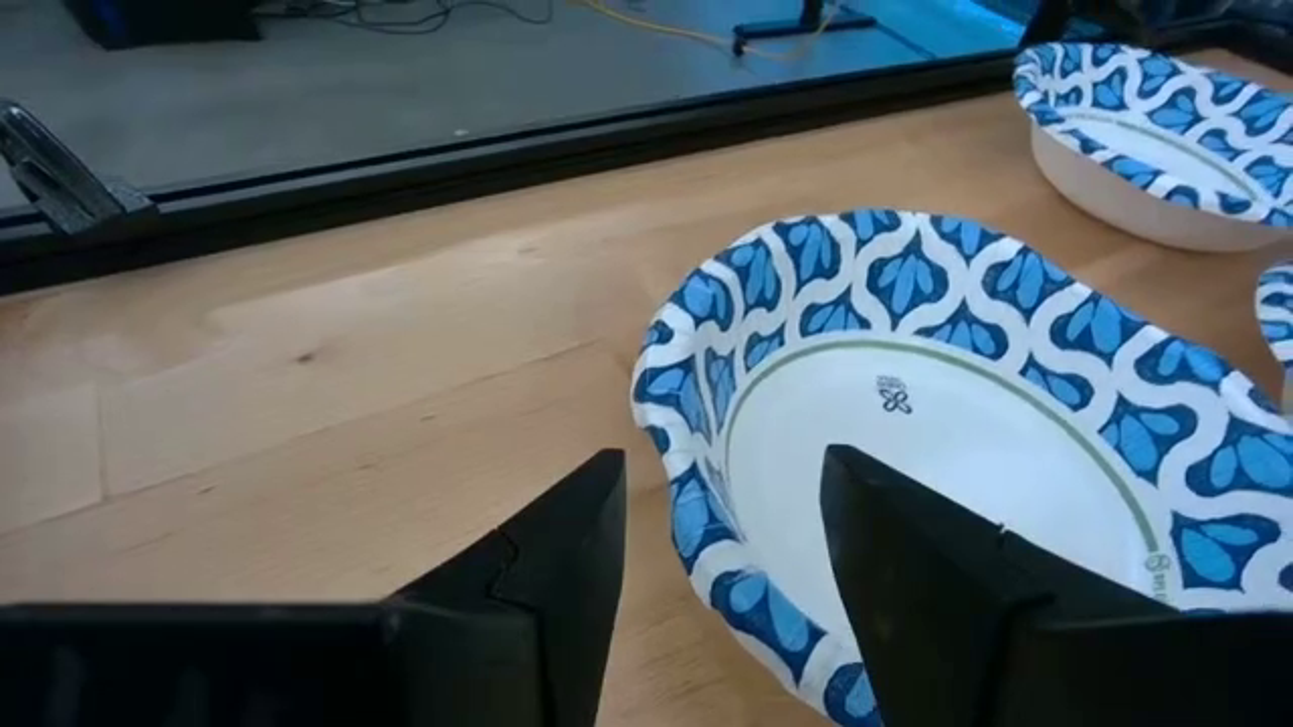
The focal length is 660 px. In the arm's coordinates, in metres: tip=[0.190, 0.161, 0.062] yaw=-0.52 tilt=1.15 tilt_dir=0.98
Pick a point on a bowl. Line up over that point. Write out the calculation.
Bowl: pixel (877, 332)
Going straight down, the gripper lands at: (645, 657)
Offset right in the image ≈ 0.083 m
Offset up in the image ≈ 0.119 m
Image right, in the arm's axes = (cos(yaw), sin(yaw)) = (cos(-0.52), sin(-0.52)) = (0.868, -0.497)
Image up, in the arm's axes = (-sin(yaw), cos(yaw)) = (0.497, 0.868)
Move = offset right · image right + offset up · image up = 0.083 · (0.868, -0.497) + 0.119 · (0.497, 0.868) = (0.131, 0.062) m
Goal = tip + move = (0.190, 0.161) + (0.131, 0.062) = (0.321, 0.223) m
Distance to move = √(0.131² + 0.062²) = 0.145 m
Lined up already (within 0.02 m)? 0.145 ≥ 0.02, so no
